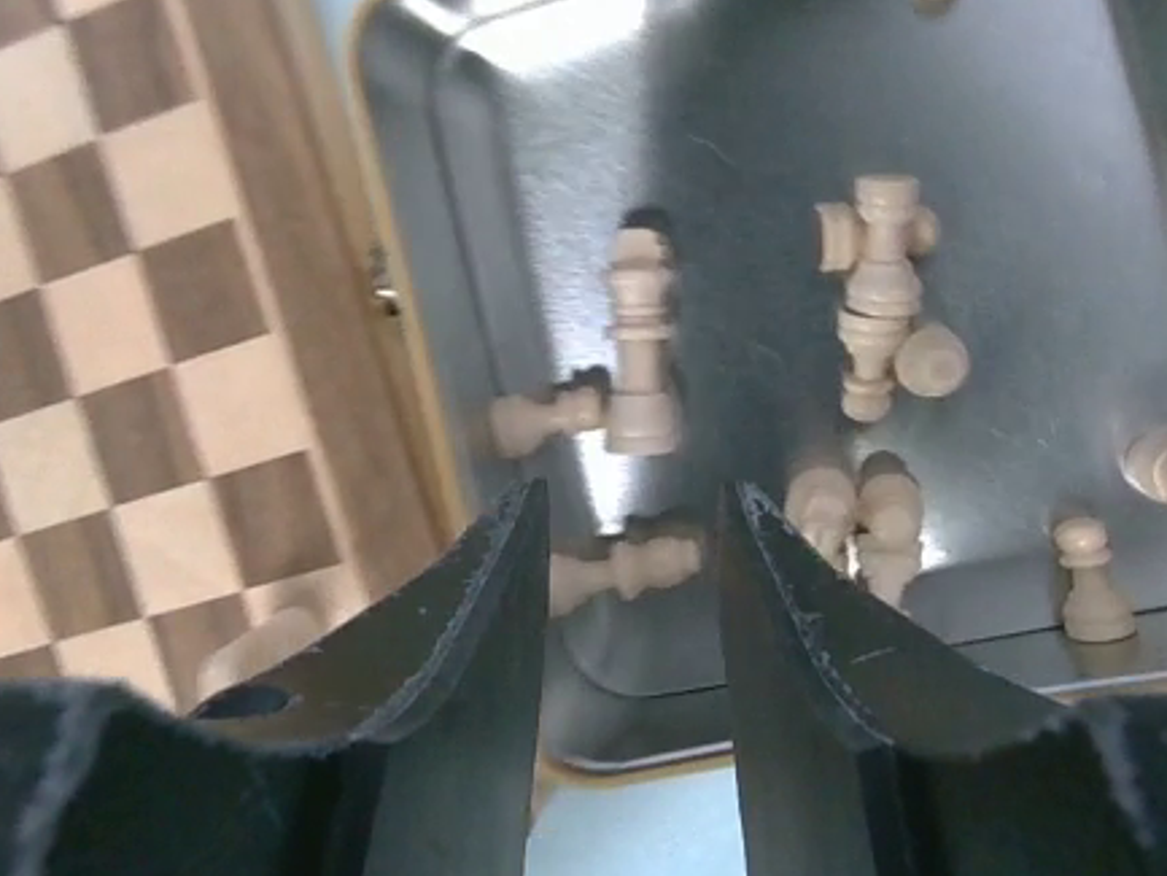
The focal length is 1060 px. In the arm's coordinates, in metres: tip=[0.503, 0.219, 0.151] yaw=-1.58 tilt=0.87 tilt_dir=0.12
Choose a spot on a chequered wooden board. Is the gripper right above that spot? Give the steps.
Chequered wooden board: at (44, 462)
Where the gripper would land: (709, 431)
Offset right in the picture ≈ -0.175 m
Offset up in the picture ≈ -0.009 m
Picture right, in the arm's axes = (cos(yaw), sin(yaw)) = (cos(-1.58), sin(-1.58)) = (-0.009, -1.000)
Picture up, in the arm's axes = (-sin(yaw), cos(yaw)) = (1.000, -0.009)
Move = offset right · picture right + offset up · picture up = -0.175 · (-0.009, -1.000) + (-0.009) · (1.000, -0.009) = (-0.007, 0.175) m
Target = tip + move = (0.503, 0.219) + (-0.007, 0.175) = (0.496, 0.394) m
Distance to move = √((-0.007)² + 0.175²) = 0.175 m
Lined up (within 0.02 m)? 0.175 ≥ 0.02, so no
